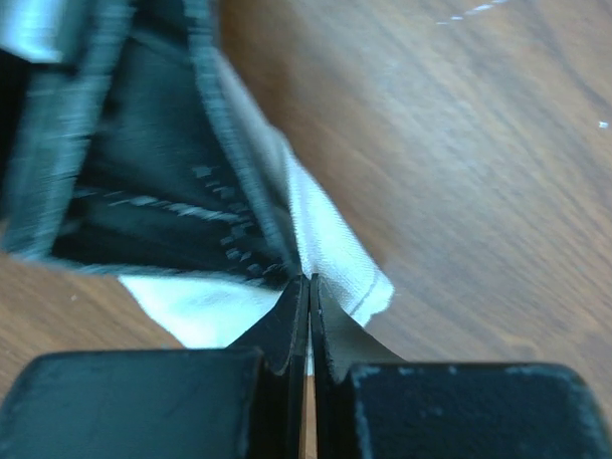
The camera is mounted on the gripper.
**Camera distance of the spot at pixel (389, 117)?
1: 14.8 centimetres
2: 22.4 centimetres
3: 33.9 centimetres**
1: 14.8 centimetres

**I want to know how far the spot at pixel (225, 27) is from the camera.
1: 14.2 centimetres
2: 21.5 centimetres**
1: 14.2 centimetres

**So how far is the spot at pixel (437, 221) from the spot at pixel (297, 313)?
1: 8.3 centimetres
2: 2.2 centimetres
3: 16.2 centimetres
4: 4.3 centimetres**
1: 8.3 centimetres

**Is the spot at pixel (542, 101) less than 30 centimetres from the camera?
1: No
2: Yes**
2: Yes

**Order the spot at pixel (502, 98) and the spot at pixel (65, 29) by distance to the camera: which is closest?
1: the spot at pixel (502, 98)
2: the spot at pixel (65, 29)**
2: the spot at pixel (65, 29)

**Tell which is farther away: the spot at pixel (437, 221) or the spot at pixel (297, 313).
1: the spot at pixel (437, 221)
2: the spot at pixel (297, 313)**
1: the spot at pixel (437, 221)

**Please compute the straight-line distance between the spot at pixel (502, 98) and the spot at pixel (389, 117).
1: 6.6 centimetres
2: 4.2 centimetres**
2: 4.2 centimetres

